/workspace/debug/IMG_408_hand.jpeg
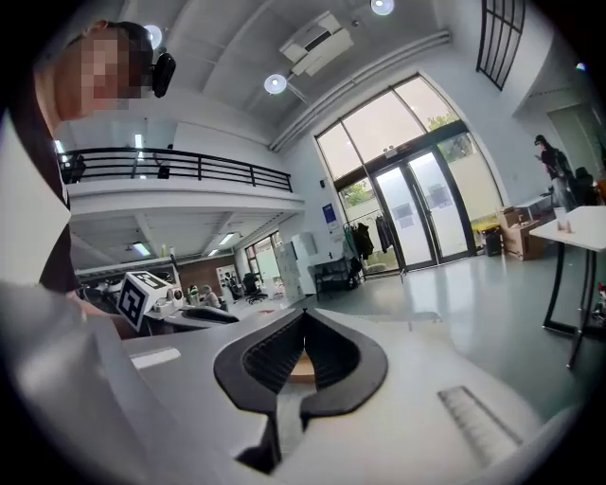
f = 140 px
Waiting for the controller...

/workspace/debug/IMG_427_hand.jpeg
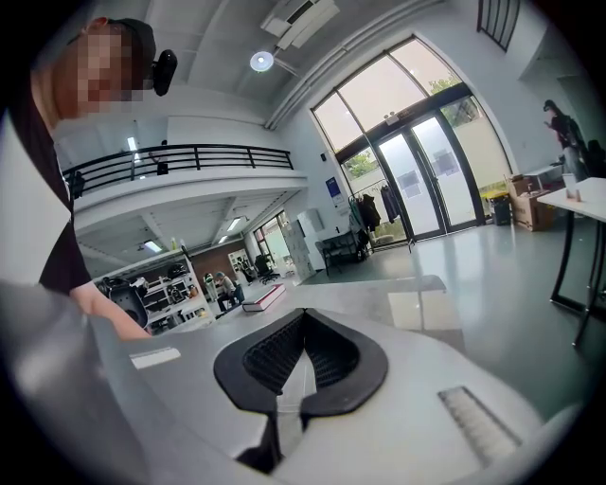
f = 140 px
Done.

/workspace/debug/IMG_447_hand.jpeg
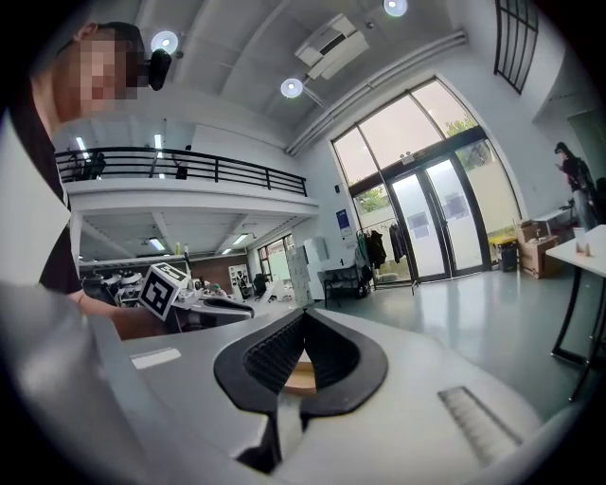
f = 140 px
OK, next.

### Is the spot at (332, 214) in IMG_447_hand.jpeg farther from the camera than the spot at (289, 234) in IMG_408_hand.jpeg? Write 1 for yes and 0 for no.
0

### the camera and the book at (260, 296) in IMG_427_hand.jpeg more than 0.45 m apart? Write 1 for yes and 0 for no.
1

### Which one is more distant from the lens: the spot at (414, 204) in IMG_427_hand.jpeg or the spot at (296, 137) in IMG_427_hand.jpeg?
the spot at (296, 137) in IMG_427_hand.jpeg

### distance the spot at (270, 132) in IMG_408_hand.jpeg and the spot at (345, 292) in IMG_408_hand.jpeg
5.43 m

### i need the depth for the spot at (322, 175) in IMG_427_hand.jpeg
3.51 m

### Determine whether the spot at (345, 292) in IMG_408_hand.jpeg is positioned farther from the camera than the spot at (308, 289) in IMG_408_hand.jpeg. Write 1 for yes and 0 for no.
0

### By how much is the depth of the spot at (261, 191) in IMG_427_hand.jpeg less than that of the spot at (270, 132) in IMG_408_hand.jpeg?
1.04 m

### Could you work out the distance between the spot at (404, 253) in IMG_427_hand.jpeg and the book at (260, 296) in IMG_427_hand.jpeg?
2.78 m

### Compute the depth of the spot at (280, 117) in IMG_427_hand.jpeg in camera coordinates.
3.52 m

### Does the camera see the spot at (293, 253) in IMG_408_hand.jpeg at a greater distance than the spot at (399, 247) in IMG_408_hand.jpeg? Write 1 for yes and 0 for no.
1

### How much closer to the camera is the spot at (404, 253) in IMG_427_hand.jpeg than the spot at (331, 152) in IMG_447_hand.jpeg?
1.16 m

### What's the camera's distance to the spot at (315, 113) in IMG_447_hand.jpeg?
3.70 m

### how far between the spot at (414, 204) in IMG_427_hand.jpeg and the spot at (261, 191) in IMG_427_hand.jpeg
3.40 m

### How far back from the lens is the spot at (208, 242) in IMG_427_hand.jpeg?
5.27 m

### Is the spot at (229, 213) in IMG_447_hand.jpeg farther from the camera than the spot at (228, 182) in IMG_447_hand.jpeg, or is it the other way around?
the spot at (229, 213) in IMG_447_hand.jpeg

